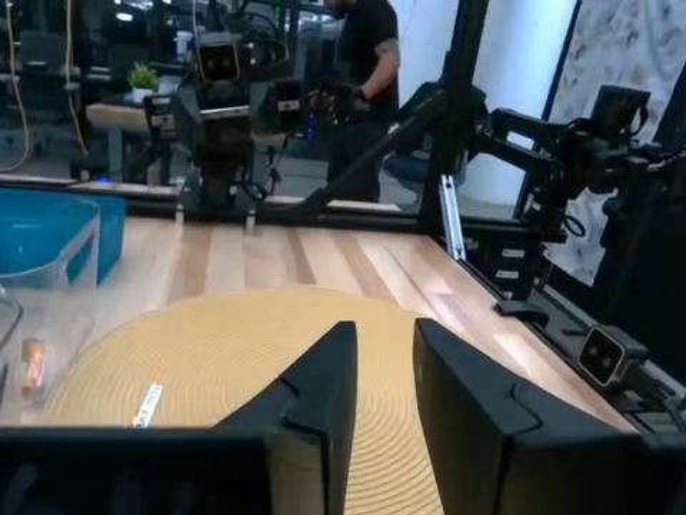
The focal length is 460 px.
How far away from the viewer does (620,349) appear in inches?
15.96

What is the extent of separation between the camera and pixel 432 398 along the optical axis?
8.7 cm

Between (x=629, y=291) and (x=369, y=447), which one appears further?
(x=629, y=291)

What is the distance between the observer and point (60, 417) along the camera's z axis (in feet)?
1.027

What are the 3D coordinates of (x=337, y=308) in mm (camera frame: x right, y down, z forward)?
(-6, 56, 510)

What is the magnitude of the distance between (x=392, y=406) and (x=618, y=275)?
7.980 ft

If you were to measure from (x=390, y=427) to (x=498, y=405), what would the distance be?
29.9cm

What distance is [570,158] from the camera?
0.764 metres

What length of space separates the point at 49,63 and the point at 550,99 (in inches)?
127.17

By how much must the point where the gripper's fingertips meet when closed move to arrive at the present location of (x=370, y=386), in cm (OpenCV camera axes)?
(1.2, 8.9, 27.9)

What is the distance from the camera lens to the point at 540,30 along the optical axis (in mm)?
3258

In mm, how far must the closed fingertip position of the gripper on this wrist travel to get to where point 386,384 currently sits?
298

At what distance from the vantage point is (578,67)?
2677 millimetres

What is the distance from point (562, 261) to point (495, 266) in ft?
7.248

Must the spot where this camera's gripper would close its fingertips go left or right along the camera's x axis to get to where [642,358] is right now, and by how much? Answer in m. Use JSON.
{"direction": "right", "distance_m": 0.254}

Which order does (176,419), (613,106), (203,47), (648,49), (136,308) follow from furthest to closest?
(648,49), (613,106), (203,47), (136,308), (176,419)

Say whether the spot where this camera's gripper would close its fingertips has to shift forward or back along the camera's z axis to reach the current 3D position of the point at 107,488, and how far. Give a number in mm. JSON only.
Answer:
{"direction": "back", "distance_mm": 75}

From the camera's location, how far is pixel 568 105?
2.755 meters

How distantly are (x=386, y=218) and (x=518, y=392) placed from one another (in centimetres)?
76.0

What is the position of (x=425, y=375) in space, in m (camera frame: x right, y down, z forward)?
(0.016, 0.023, 0.091)

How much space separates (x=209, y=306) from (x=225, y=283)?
6.1 cm

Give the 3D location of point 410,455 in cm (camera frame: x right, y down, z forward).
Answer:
(4.7, 13.8, 32.0)

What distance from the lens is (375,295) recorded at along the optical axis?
55.8 cm

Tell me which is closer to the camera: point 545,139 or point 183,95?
point 183,95

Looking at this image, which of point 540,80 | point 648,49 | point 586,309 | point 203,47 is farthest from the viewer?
point 540,80

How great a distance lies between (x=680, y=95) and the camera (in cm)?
200.9

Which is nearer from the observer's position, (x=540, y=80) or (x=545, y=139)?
(x=545, y=139)
